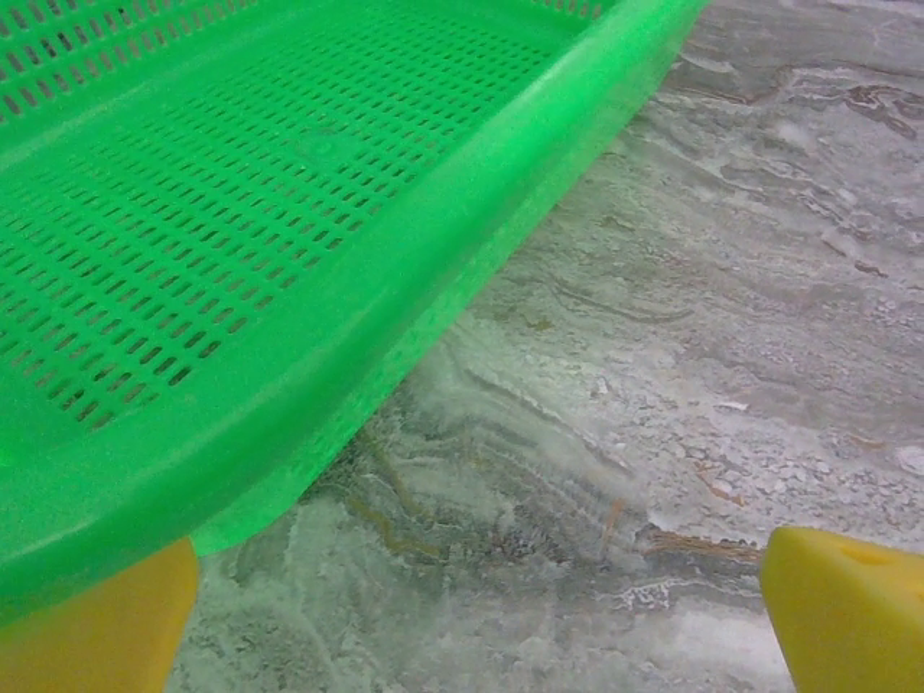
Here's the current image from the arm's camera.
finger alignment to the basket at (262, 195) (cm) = left 8.0 / up 3.2
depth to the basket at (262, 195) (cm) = 20.9
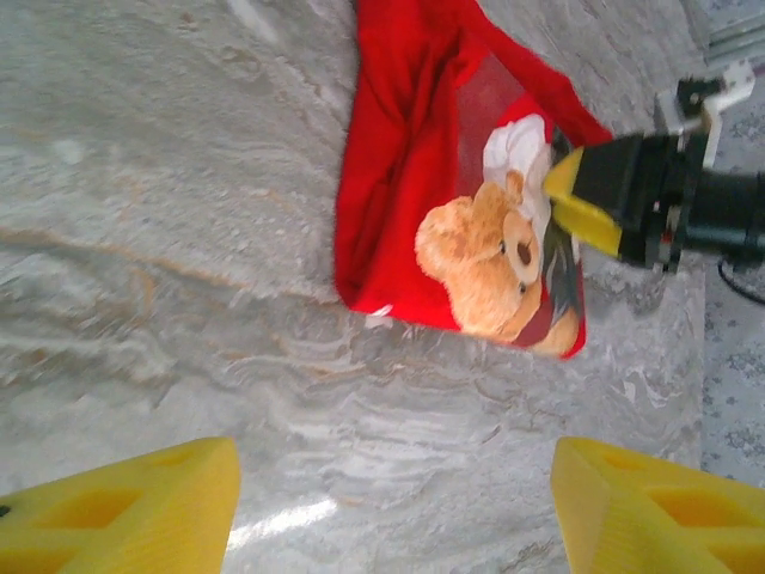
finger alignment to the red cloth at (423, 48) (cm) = right 1.7 / up 8.1
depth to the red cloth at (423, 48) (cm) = 28.6
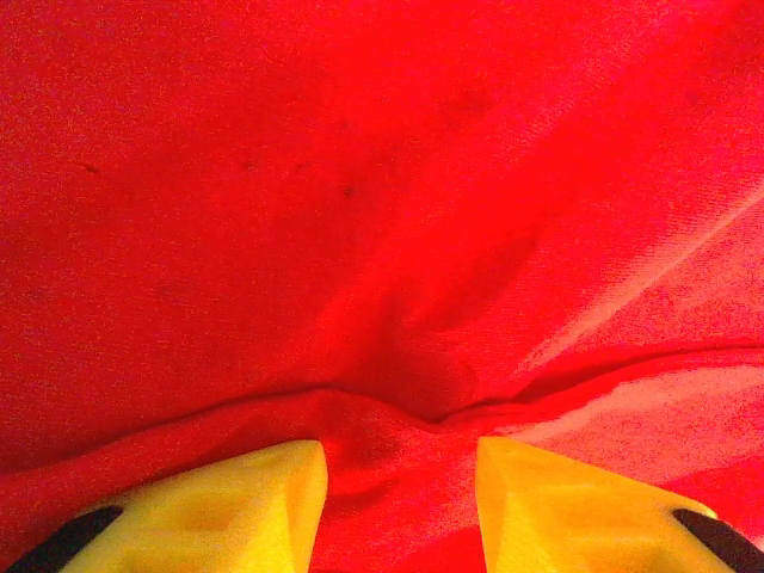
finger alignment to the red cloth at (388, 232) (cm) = left 0.1 / up 4.7
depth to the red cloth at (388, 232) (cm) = 7.5
